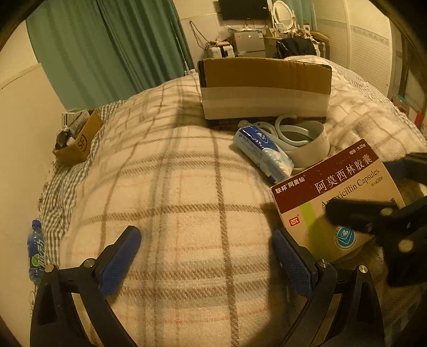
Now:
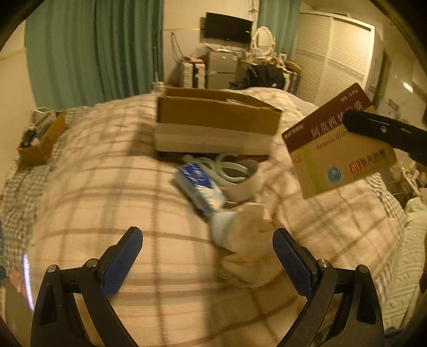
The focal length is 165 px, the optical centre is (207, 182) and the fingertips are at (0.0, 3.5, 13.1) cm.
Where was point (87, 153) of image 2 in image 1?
[127, 135]
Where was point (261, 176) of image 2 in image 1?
[326, 136]
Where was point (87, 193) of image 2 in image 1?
[129, 169]
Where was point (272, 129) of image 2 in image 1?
[326, 87]
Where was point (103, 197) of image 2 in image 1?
[149, 171]
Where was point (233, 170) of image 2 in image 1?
[294, 133]
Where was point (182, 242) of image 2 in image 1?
[255, 215]
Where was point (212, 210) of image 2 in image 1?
[284, 176]
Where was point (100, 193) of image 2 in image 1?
[146, 167]
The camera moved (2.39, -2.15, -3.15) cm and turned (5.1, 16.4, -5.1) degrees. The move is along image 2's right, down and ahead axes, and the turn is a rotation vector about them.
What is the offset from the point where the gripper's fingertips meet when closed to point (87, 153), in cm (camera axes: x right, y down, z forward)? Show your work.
Same point in image 1: (127, 135)
Lens distortion: too large to triangulate
Depth by eye ≈ 23.6 cm
Right of the camera ≈ -21.6 cm
Down from the camera ≈ -5.2 cm
Offset = (right, down, depth) − fingertips = (-21.6, -5.2, 23.6) − (0.0, 3.5, 13.1) = (-21.6, -8.7, 10.5) cm
If I closed now, would that point be between the fingertips? no
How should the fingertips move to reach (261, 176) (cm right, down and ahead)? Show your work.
Same point in image 1: (326, 136)
Lens distortion: too large to triangulate
Depth by eye ≈ 23.9 cm
Right of the camera ≈ 8.1 cm
Down from the camera ≈ -0.9 cm
Offset = (right, down, depth) − fingertips = (8.1, -0.9, 23.9) − (0.0, 3.5, 13.1) = (8.1, -4.4, 10.8) cm
If I closed now, would that point be between the fingertips? no
